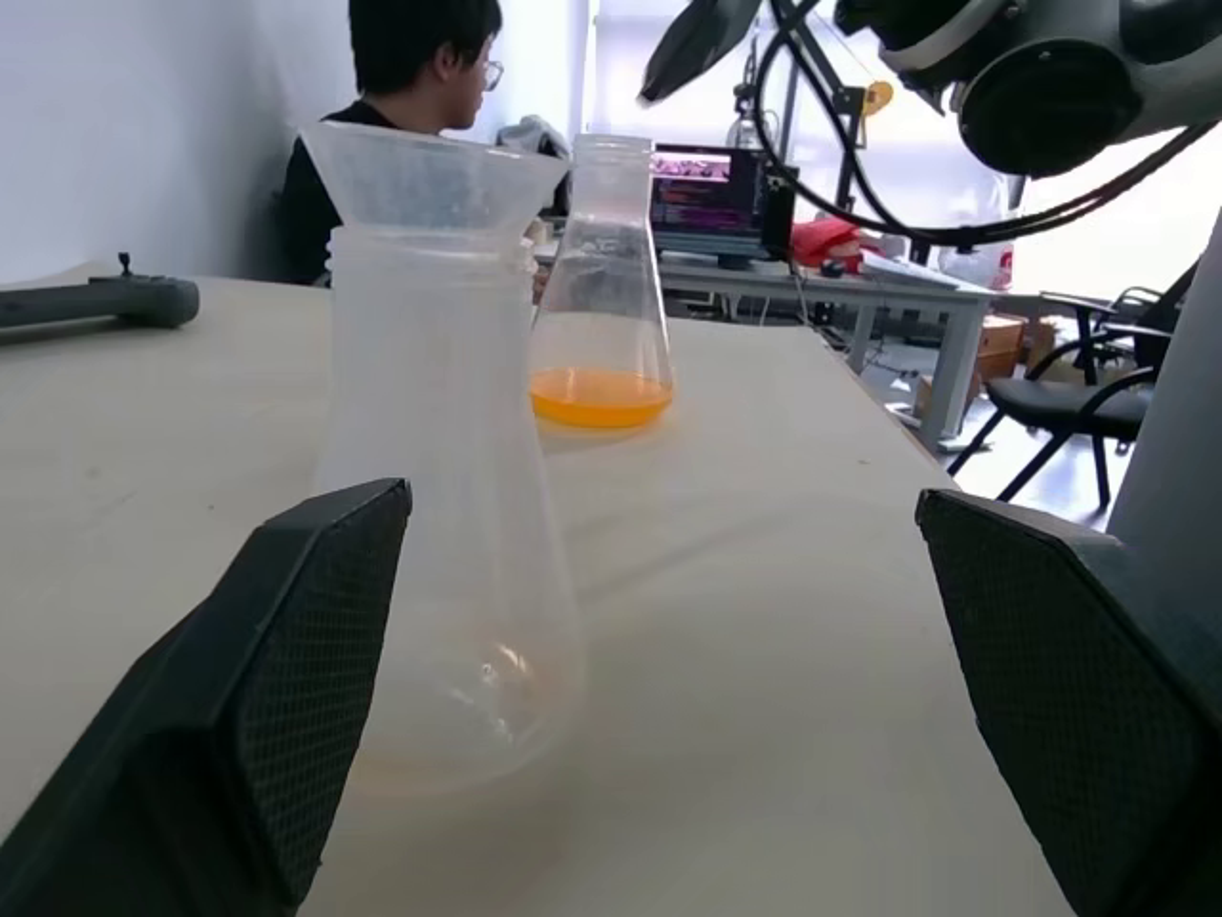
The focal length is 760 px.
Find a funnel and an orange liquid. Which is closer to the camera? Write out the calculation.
Funnel: at (424, 176), depth ≈ 14.4 cm
Orange liquid: at (602, 396), depth ≈ 44.3 cm
Compare the depths: 14.4 < 44.3
Answer: funnel
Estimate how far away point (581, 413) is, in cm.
44.9
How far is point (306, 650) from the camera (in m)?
0.068
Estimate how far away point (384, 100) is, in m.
1.051
